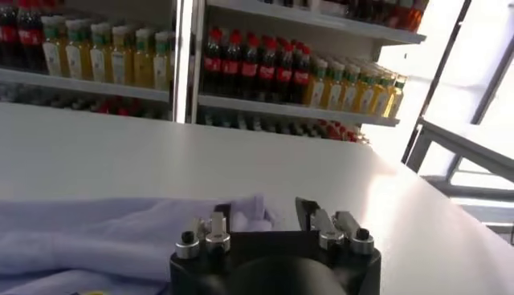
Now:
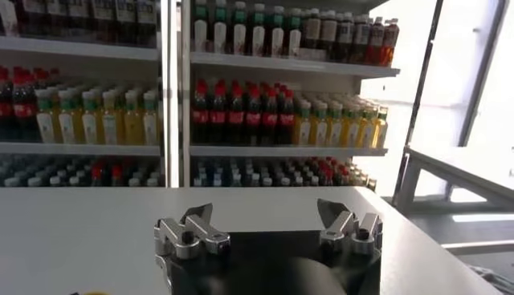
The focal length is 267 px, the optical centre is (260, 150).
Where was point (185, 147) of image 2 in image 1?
[194, 96]
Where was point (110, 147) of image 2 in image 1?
[117, 87]
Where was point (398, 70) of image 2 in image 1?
[424, 37]
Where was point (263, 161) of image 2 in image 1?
[272, 120]
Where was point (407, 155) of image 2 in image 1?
[420, 126]
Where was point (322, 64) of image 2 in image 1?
[344, 21]
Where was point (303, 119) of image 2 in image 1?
[318, 79]
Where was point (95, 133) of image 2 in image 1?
[103, 70]
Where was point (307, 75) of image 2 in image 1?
[326, 35]
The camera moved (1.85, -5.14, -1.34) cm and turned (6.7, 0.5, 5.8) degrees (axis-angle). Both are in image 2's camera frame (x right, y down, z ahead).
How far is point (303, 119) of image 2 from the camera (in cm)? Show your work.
In image 1: (318, 79)
Lens distortion: small
Corrected for the turn = (318, 79) rotated by (-6.7, -0.5, -5.8) degrees = (308, 106)
Shift in y = 106 - 119 = -13 px
Pixels from centre = 106 - 150 = -44 px
Depth = (focal length * move down - pixels from centre * move ahead) / shift = (267 * (-5.14) - (-44) * (-1.34)) / (-13) = (-1372.38 - 58.96) / (-13) = -1431.34 / (-13) = 110.1 cm
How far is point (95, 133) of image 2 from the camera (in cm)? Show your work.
In image 1: (103, 70)
Lens distortion: small
Corrected for the turn = (103, 70) rotated by (-6.7, -0.5, -5.8) degrees = (98, 119)
Shift in y = 119 - 133 = -14 px
Pixels from centre = 119 - 150 = -31 px
Depth = (focal length * move down - pixels from centre * move ahead) / shift = (267 * (-5.14) - (-31) * (-1.34)) / (-14) = (-1372.38 - 41.54) / (-14) = -1413.92 / (-14) = 101.0 cm
